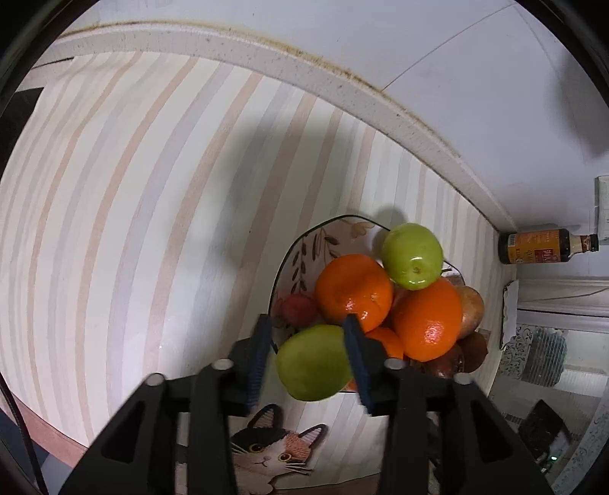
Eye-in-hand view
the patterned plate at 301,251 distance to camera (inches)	7.2
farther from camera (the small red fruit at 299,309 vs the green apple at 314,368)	small red fruit
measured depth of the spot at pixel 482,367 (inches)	13.7
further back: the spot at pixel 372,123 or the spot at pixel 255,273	spot at pixel 372,123
